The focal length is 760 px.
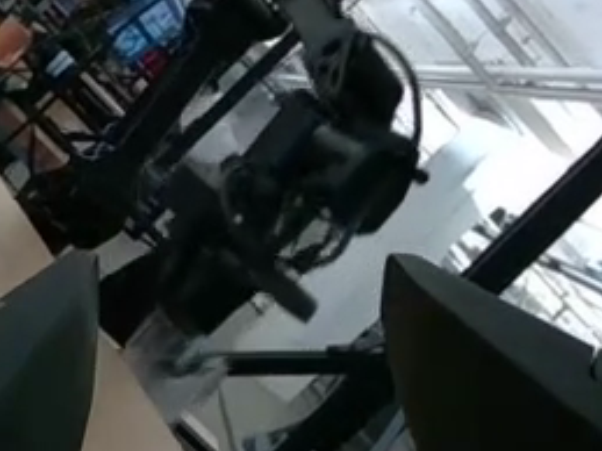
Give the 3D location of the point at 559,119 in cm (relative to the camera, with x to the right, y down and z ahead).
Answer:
(139.0, -58.8, 433.4)

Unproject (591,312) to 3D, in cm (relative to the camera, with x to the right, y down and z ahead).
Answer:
(174.1, 51.7, 496.2)

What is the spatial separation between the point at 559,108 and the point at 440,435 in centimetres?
442.9

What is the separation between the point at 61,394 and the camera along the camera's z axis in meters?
0.083

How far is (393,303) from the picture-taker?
0.105m

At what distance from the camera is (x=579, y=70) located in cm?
391.3

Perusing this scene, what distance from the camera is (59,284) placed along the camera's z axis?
91mm

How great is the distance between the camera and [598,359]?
0.078 meters

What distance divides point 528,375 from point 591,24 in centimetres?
398.2

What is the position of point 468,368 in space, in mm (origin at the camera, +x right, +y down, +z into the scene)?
(17, 15, 84)

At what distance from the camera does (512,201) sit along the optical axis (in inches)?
183.38

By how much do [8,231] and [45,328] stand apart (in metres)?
0.335

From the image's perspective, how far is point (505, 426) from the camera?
3.07 inches

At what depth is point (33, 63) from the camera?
1709mm

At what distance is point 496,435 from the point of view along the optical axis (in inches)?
3.14

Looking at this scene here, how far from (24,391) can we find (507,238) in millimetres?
758
